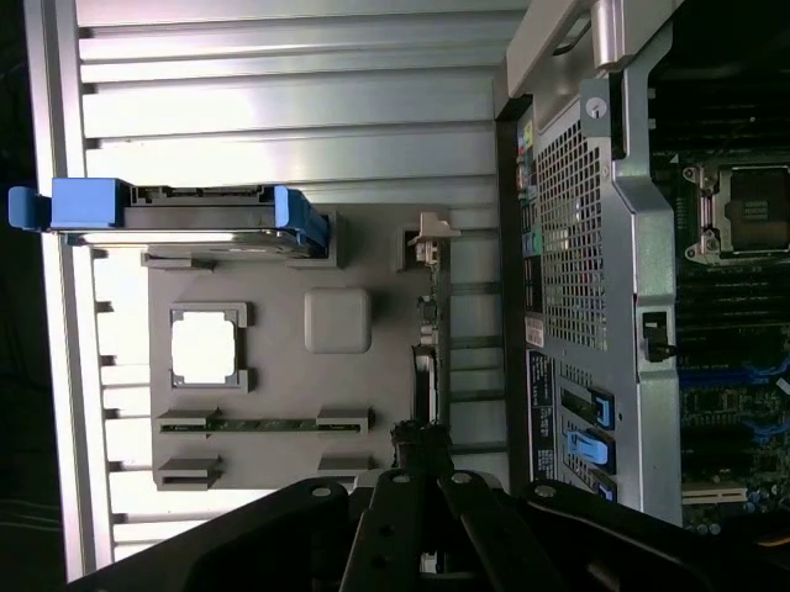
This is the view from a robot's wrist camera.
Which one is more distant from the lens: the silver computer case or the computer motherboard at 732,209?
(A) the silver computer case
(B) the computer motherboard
B

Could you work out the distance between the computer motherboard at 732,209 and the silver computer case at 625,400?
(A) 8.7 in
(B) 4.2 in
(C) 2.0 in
A

